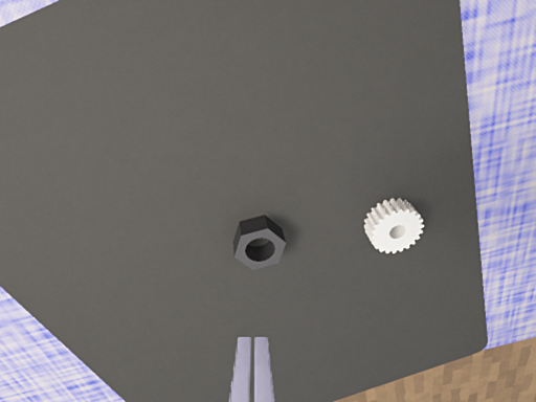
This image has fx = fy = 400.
Input: what's the side-to-side gap from the fingers to the gear located at (389, 219)
In metres, please.
Output: 0.093 m to the right.
Input: Up or down, going by the wrist camera, to point the end effector at point (134, 40)?
Output: Up.
Input: how much up/down does the arm need to go, in the gripper's own frame, to face point (443, 63) straight on
In metres, please.
Output: 0.065 m up.
Input: L/R offset to the nut located at (263, 251) from the tips? In metres, please.
Output: 0.005 m to the right.
Input: tool tip to point (293, 371), distance please
In metres, please.
Output: 0.268 m.
Input: By how much should the gripper move forward to bring its tips level with the gear located at (389, 219)? In metres, please.
Output: 0.140 m.
